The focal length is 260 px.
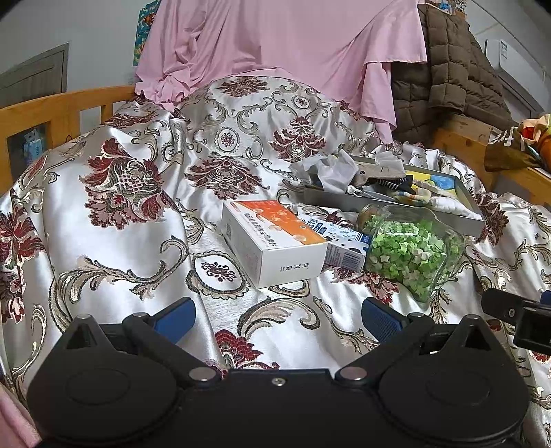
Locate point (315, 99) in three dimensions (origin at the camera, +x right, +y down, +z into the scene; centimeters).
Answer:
(11.9, -44.4, 74.2)

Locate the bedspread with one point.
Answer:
(114, 207)

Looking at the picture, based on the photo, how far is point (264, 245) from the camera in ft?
0.777

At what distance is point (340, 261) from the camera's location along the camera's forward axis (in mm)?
315

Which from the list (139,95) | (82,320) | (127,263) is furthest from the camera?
(139,95)

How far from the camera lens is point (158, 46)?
84.2 centimetres

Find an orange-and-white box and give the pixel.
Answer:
(276, 241)

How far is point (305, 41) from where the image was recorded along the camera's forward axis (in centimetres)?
91.4

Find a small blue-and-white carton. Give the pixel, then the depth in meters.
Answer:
(341, 246), 0.311 meters

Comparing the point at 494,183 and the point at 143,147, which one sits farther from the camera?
the point at 494,183

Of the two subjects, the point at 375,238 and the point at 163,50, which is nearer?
the point at 375,238

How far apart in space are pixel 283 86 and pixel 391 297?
75.6cm

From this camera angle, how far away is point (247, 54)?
93.3 cm

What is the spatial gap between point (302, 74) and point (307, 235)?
100.8cm

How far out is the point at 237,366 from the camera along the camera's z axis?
0.156 m

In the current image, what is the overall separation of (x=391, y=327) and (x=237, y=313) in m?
0.127

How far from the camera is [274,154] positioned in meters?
0.651

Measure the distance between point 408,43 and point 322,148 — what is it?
597 mm

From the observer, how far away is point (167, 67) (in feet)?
2.958

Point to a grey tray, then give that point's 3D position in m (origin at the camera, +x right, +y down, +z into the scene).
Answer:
(344, 202), at (0.116, -0.061, 0.438)

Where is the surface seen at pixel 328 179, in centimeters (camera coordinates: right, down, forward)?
(8.2, -9.5, 41.0)
